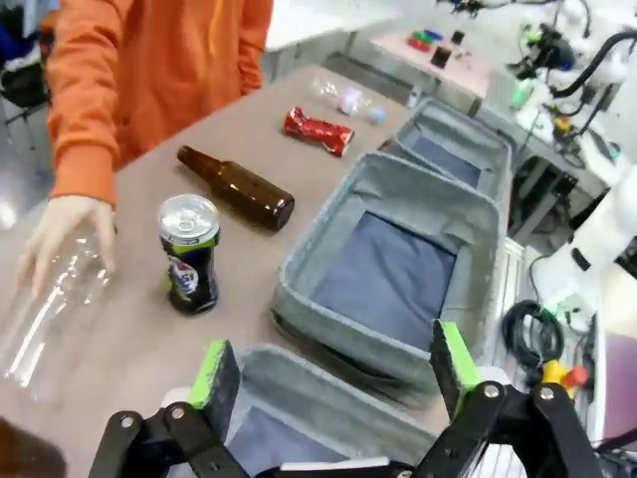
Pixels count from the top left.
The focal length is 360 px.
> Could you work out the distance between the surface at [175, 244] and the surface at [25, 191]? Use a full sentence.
The segment joining the surface at [175, 244] and the surface at [25, 191] has a length of 1.769 m.
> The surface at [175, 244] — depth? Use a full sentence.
The surface at [175, 244] appears at a camera distance of 0.295 m.
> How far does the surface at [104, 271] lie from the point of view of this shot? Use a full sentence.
The estimated depth of the surface at [104, 271] from the camera is 0.382 m.
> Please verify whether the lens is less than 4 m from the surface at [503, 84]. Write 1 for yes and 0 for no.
1
